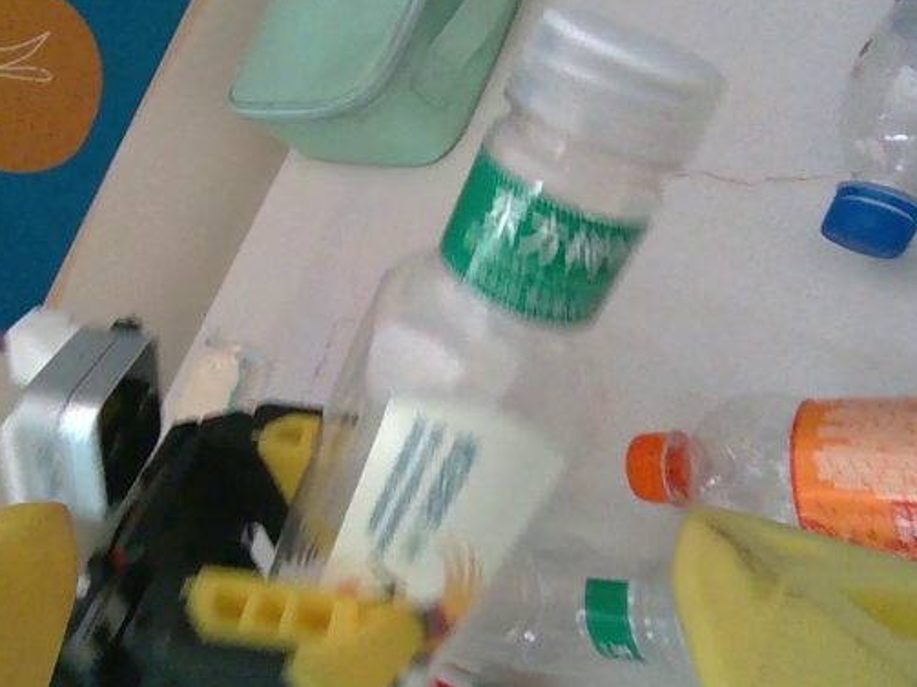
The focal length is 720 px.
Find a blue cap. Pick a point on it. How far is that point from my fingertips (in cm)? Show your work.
Where the fingertips would meet: at (375, 540), depth ≈ 9.4 cm
Blue cap: at (872, 219), depth ≈ 26.8 cm
Forward = object depth − fingertip depth = 26.8 − 9.4 = 17.4 cm
Right of the fingertips ≈ 19.1 cm
Down from the fingertips ≈ -5.8 cm
Straight-line distance = √(forward² + right² + down²) = √(17.4² + 19.1² + (-5.8)²) = 26.5 cm
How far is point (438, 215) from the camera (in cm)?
51.3
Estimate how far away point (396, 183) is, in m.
0.56
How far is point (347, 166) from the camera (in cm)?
61.8
